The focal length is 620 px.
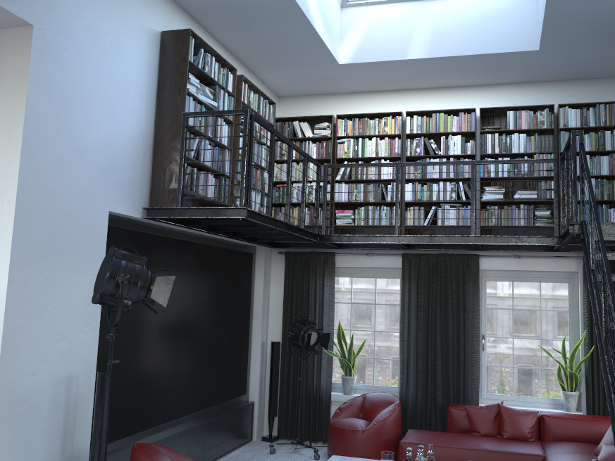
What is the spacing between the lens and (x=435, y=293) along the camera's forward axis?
7596 millimetres

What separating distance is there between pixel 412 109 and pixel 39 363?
5507mm

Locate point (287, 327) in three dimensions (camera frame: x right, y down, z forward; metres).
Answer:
(-0.26, 1.25, 8.06)

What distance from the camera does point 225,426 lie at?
23.4ft

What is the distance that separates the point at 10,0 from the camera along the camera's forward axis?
12.9 ft

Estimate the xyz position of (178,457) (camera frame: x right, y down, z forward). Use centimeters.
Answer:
(-100, 175, 491)

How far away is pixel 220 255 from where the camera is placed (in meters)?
7.15

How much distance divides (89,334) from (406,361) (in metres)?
4.12

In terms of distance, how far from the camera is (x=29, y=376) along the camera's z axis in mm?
4149

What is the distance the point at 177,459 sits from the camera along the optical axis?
4.89 meters

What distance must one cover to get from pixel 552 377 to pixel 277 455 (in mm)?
3333

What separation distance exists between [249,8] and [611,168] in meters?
4.39

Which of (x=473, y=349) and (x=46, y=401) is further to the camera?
(x=473, y=349)

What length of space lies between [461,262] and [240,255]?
8.80 feet

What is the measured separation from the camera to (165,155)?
18.0 ft

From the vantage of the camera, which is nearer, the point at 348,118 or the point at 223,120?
the point at 223,120

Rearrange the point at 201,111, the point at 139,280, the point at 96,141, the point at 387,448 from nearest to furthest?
1. the point at 139,280
2. the point at 96,141
3. the point at 201,111
4. the point at 387,448

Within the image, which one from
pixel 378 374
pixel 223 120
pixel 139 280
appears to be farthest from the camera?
pixel 378 374

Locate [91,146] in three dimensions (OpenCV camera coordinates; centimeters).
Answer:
(-162, -63, 472)

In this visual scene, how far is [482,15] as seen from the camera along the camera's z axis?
683cm

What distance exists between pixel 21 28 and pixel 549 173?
222 inches

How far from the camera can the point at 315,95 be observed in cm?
844

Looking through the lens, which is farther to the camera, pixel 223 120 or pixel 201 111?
pixel 223 120
